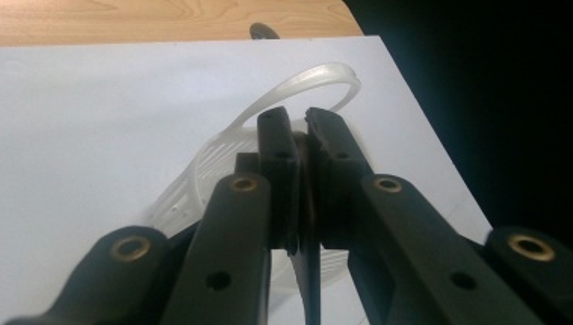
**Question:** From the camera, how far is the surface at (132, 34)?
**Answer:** about 12 inches

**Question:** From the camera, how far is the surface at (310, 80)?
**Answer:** about 6 inches

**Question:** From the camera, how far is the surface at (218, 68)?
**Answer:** about 12 inches

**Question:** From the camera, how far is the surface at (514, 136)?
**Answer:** about 30 inches

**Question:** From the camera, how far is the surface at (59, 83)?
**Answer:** about 9 inches

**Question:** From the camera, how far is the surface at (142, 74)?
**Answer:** about 10 inches

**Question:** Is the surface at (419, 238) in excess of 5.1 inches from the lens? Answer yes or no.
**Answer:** no

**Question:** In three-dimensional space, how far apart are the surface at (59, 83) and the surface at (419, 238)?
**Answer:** about 10 inches

